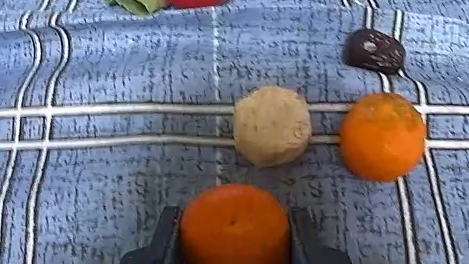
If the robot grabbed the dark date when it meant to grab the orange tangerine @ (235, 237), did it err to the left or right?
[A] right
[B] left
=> [A] right
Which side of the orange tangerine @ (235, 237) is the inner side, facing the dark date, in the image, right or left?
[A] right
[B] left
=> [A] right
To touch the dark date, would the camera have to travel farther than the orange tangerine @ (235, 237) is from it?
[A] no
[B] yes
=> [B] yes
